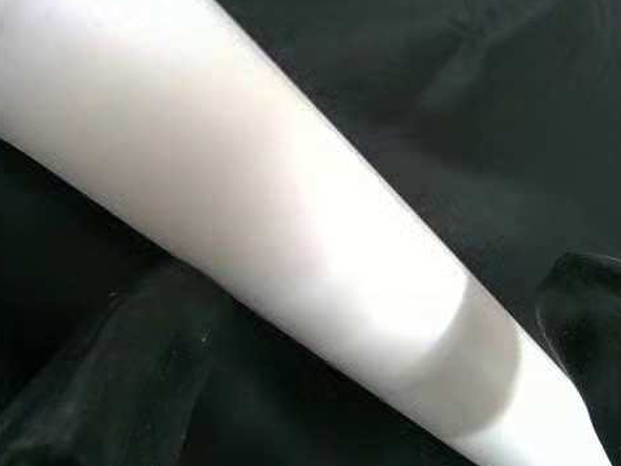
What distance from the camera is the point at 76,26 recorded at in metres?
0.066

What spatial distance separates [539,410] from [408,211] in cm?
5.6

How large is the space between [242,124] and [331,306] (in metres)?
0.035

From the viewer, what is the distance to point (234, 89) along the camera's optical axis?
0.078 metres

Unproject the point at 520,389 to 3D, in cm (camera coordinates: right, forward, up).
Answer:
(4.5, 11.0, -3.4)

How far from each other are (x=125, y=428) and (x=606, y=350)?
0.217 feet

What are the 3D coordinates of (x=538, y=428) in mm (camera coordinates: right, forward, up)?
(51, 115, -44)

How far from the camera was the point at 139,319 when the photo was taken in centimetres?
7.1

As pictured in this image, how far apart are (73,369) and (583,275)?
0.075 m

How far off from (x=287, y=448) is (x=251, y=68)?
8.1 centimetres

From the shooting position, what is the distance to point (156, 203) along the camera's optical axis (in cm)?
7.9

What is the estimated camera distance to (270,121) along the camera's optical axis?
81 mm

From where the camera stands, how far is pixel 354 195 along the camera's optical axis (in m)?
0.090

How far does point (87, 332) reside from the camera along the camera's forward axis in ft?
0.225

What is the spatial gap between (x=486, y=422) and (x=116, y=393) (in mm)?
78

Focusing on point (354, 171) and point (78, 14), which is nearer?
point (78, 14)

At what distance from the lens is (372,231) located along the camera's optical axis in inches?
3.59

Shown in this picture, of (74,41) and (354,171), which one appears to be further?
(354,171)

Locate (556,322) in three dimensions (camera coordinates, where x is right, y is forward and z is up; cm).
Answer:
(4.3, 9.0, -1.6)

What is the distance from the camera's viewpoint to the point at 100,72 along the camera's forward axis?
2.71 inches
